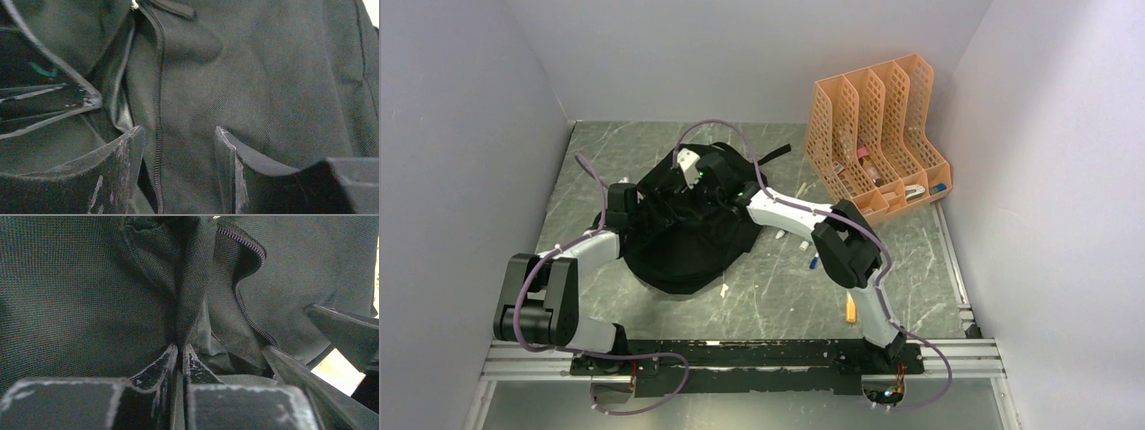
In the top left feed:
The camera's distance to the spot at pixel (4, 50) comes out to 0.11 m.
Measured from the camera, the farther of the spot at pixel (78, 78) and the spot at pixel (71, 17) is the spot at pixel (71, 17).
From the lens, the spot at pixel (44, 191) is about 0.05 m away.
In camera coordinates, the spot at pixel (254, 10) has a depth of 0.15 m.
Looking through the camera, the spot at pixel (296, 213) is about 0.04 m away.
